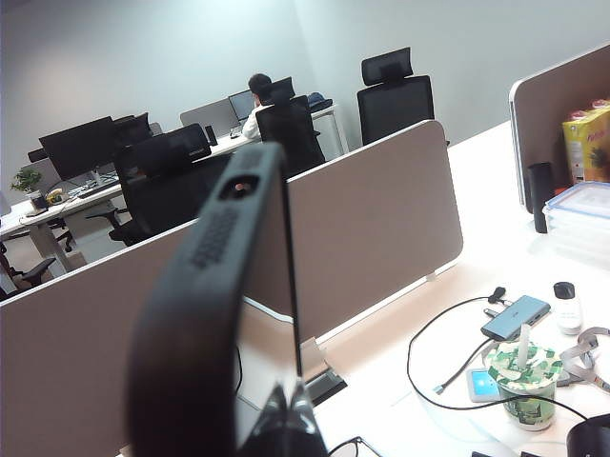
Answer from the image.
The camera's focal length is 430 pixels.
Question: How far away does the point at (337, 119) sit from the point where this was shot? Tell me briefly.
Answer: Maybe 4.69 m.

Question: Give the 3D distance separating the point at (25, 365) and the point at (425, 269). Tell me briefly.
Answer: Just about 0.76 m.

Question: The point at (574, 256) to the point at (15, 225), how far? Tell me briefly.
Answer: roughly 3.81 m

Question: Estimate how far from the lens the point at (11, 147) is. Answer in a sentence.
Answer: The point at (11, 147) sits about 4.11 m away.

Question: What depth does the camera see the point at (425, 269) at? Tell me briefly.
Answer: Around 0.96 m.

Question: In this image, which is closer: the point at (15, 225) or the point at (574, 256)? Answer in a sentence.
Answer: That would be the point at (574, 256).

Question: The point at (25, 365) is how far from the camera? Tell me briefly.
Answer: Around 0.65 m.

